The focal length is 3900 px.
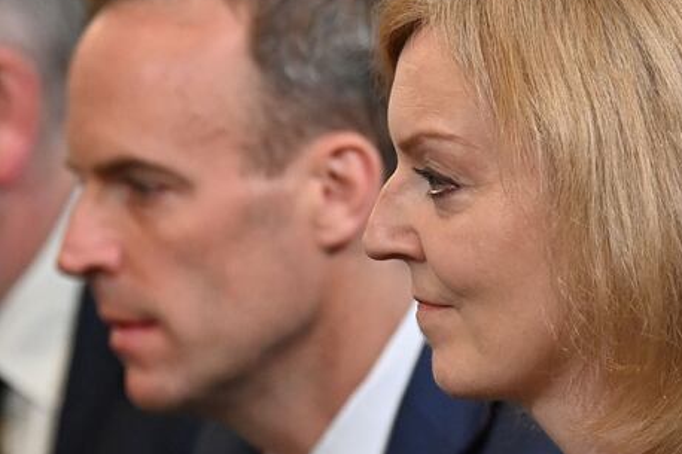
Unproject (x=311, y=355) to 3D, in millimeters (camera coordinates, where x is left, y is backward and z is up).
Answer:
(29, -3858, -127)

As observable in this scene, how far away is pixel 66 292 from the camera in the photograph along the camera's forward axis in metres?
5.04

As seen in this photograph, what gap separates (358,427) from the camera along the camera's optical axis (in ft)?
12.5

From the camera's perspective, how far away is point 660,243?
2.56 meters

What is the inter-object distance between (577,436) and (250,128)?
1.13m

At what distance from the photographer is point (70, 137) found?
13.1 ft

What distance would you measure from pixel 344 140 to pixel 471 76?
1.15m

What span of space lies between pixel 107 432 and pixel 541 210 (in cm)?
206

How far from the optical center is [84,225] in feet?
12.9

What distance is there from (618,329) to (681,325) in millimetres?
44

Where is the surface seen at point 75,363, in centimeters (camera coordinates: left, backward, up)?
(32, -470, -17)

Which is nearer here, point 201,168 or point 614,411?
point 614,411

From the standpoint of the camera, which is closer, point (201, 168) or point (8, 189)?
point (201, 168)

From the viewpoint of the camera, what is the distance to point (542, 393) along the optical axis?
278cm

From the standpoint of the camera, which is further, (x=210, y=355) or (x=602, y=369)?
(x=210, y=355)

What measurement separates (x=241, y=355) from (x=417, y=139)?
1079mm

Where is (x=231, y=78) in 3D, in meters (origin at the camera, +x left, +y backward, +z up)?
(0.11, -3.86, 0.15)

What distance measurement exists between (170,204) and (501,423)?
46 centimetres

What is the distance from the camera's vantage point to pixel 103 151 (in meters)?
3.89

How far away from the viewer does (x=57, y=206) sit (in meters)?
5.15

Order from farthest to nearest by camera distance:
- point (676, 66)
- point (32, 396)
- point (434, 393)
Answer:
point (32, 396), point (434, 393), point (676, 66)

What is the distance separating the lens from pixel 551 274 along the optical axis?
2668 mm

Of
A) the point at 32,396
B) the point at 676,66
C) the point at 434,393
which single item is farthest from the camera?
the point at 32,396
